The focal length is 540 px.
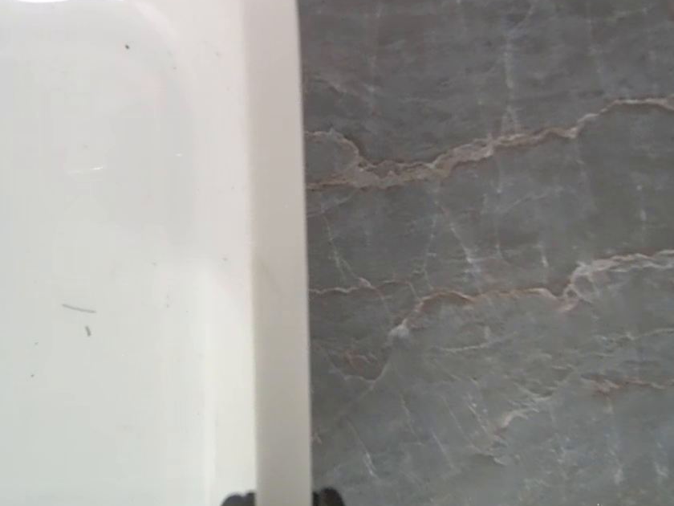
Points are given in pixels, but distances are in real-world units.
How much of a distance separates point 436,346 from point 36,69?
0.411ft

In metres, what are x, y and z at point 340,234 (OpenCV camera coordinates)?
(0.000, -0.005, 0.149)

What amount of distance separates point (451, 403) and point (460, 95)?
3.13 inches

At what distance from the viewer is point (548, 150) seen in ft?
0.50

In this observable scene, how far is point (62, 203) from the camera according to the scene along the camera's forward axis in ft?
0.42

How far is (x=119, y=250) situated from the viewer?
0.437 ft

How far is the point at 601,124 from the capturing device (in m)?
0.15

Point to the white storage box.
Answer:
[280,233]

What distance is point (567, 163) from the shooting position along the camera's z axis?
0.507ft

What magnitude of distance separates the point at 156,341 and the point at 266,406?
72 mm

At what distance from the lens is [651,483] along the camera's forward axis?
6.58 inches

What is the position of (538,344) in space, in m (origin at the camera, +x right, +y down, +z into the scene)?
(0.055, 0.023, 0.159)

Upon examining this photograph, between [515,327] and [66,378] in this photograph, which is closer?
[66,378]

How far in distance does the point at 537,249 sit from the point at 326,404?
0.232 ft

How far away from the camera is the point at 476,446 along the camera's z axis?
16.0cm

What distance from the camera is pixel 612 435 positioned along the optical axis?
0.539ft

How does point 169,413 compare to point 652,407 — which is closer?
point 169,413
